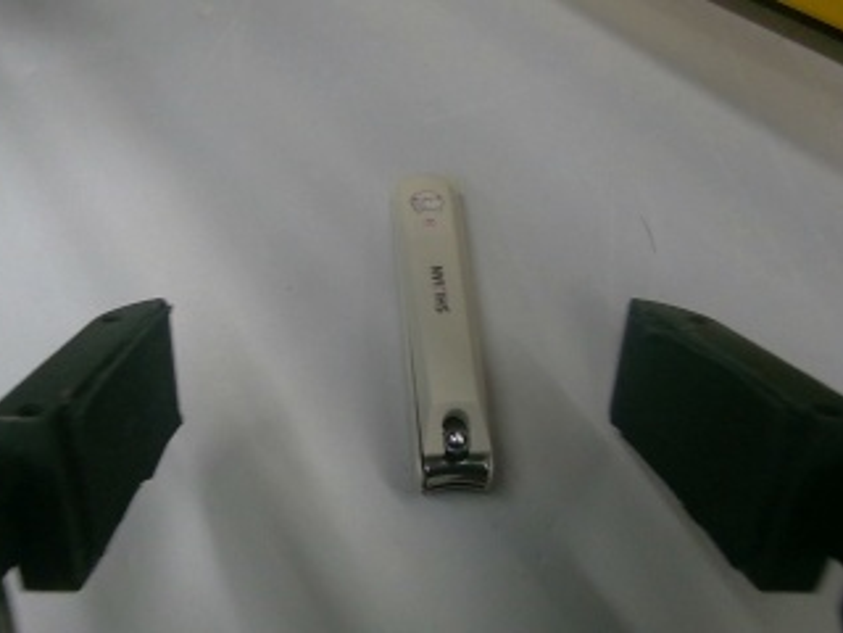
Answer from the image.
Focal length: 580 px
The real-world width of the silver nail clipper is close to 15 millimeters.
